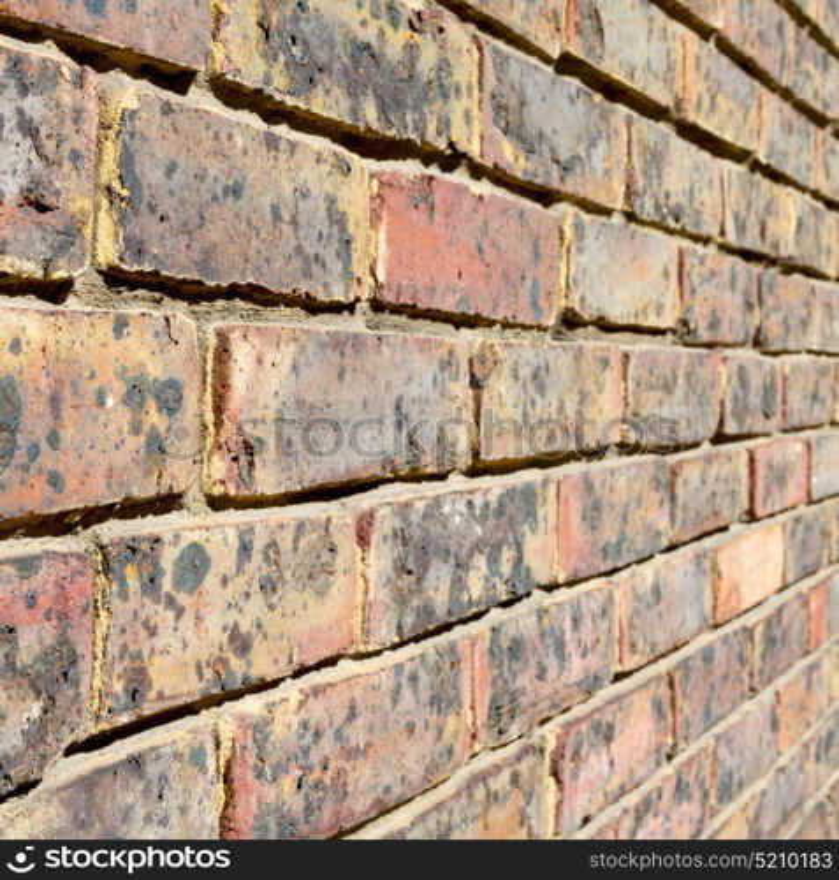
Could you estimate how far the brick near x=236, y=210 is from the camera in meters? Return JSON.
Answer:
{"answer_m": 0.697}
Estimate, in the real 3D scene, the distance from the brick near x=236, y=210 to the red brick near x=331, y=409. [meters] Return JSON.
Answer:
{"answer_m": 0.102}
How far from the camera would you say the red brick near x=331, y=409 is in meters? Return JSON.
Answer:
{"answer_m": 0.745}
